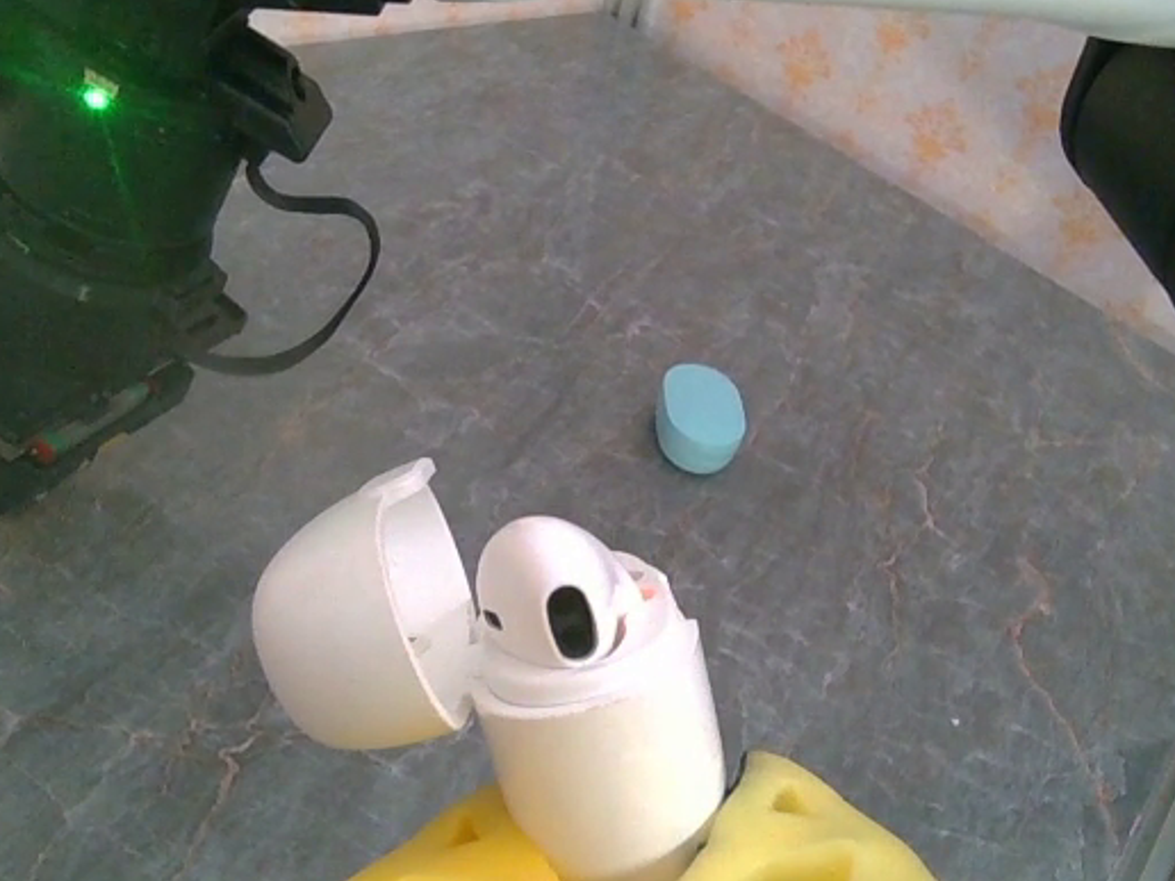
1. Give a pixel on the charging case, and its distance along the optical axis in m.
x=604, y=743, 0.070 metres
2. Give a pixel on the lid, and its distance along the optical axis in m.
x=356, y=611, 0.069 metres
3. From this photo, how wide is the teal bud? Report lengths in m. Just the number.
0.043
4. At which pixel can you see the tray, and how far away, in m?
tray not visible
